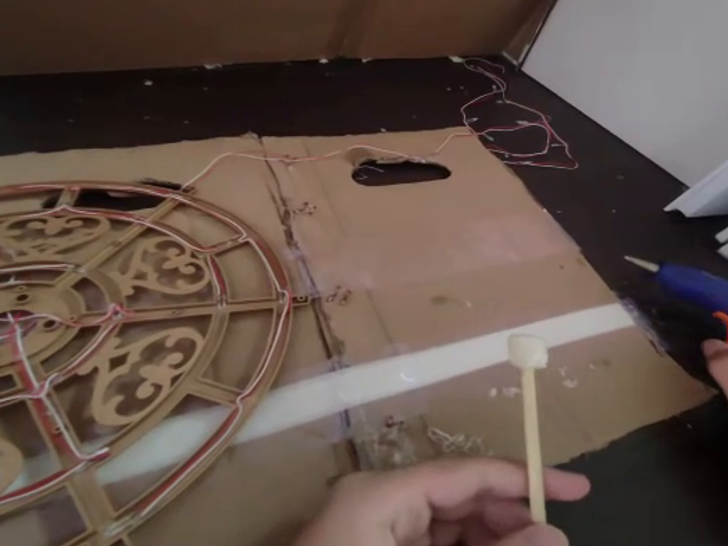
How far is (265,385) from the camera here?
24.2cm

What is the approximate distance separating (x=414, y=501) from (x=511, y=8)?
2.032ft

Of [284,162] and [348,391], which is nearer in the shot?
[348,391]

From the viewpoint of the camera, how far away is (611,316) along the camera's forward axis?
0.294 metres

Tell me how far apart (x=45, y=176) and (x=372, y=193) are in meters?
0.224

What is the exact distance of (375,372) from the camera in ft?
0.836

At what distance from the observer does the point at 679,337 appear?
0.291 metres

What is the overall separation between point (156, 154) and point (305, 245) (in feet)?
0.523

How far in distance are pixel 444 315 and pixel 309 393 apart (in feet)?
0.308

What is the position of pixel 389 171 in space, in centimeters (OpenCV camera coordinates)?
(2.2, -11.5, 36.1)

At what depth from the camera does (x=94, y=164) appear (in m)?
0.327

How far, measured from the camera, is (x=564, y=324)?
0.287 m

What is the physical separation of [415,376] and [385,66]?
1.584ft

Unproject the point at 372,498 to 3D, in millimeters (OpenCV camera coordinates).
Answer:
(5, 97, 174)

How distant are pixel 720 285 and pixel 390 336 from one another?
227 mm

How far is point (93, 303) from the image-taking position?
27.5 centimetres

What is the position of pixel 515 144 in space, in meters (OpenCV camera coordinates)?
(0.152, -0.170, 0.405)

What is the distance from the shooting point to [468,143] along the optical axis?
1.295 ft

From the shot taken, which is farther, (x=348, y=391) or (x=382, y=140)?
(x=382, y=140)

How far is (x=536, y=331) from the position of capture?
283 millimetres
